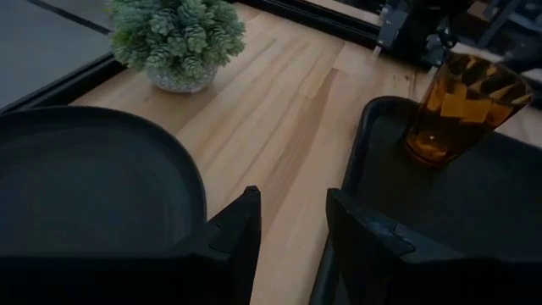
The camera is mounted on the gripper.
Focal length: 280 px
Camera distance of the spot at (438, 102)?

about 29.5 centimeters

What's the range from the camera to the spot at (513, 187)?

about 34.6 centimeters

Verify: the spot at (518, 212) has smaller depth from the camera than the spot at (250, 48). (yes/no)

yes

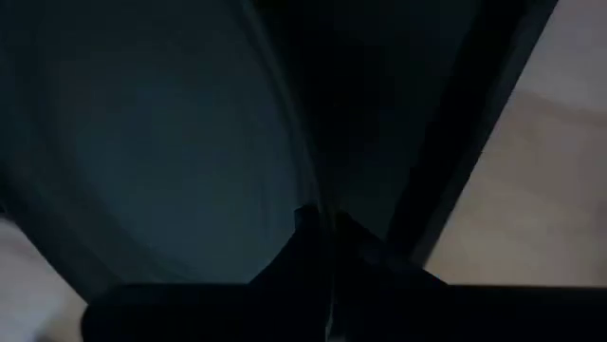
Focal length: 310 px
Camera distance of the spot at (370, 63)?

about 15.9 centimeters

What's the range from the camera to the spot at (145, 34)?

about 16.5 centimeters

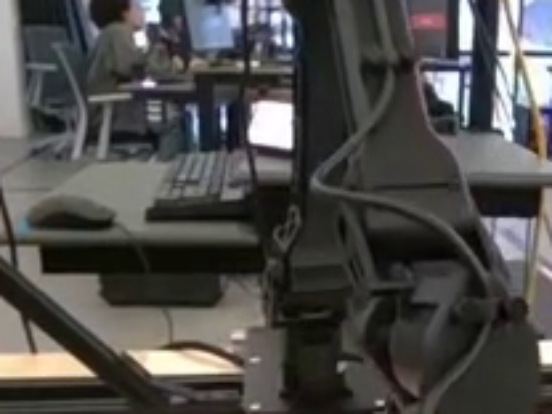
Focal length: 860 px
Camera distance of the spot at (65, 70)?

about 524.0 centimeters

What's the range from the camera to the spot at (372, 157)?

about 50.3 centimeters

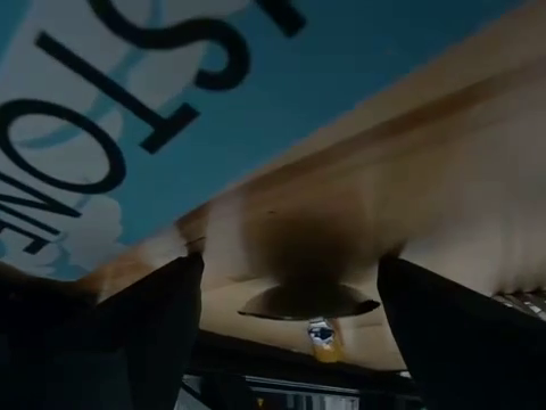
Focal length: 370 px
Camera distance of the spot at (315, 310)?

about 10.7 centimeters

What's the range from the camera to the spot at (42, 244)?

about 6.4 centimeters

